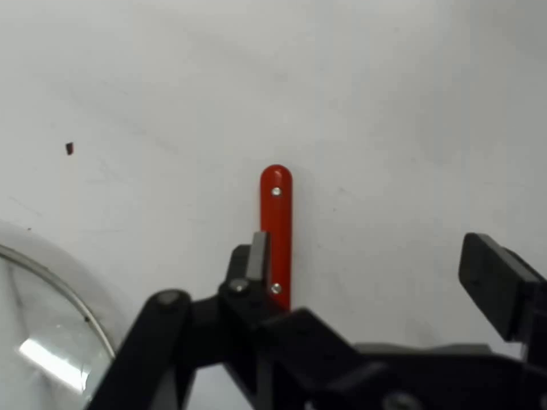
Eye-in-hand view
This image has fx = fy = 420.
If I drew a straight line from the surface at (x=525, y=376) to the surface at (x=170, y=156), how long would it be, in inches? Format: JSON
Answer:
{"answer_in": 8.1}
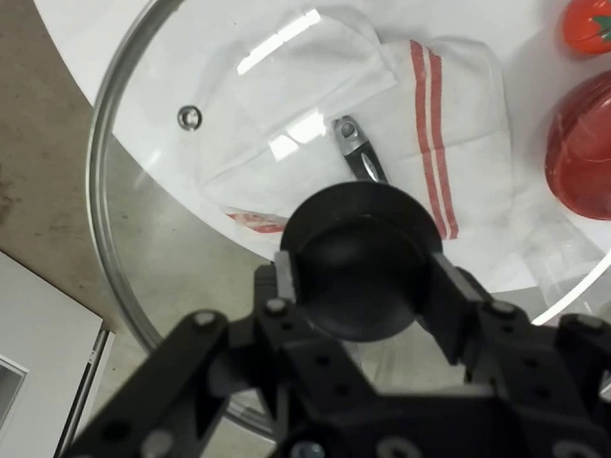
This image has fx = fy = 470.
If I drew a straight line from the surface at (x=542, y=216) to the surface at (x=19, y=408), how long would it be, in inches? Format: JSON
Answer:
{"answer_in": 55.1}
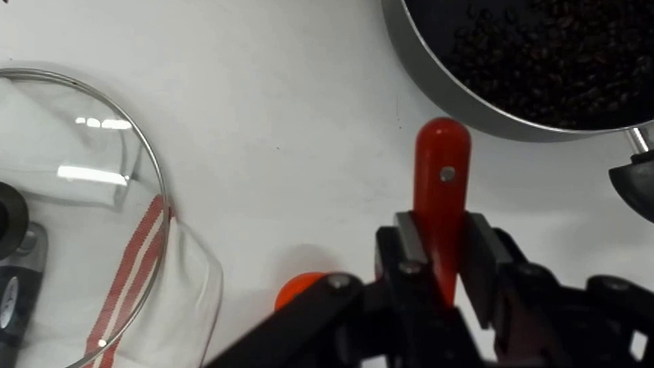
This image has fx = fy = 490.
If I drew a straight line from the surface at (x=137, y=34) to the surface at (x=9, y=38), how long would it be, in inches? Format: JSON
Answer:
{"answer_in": 4.0}
